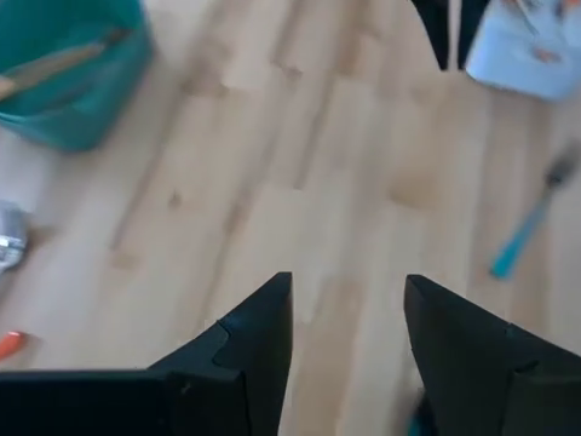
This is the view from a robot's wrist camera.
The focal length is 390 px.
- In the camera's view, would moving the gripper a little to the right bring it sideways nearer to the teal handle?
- Yes.
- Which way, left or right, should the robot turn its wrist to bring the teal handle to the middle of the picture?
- Right.
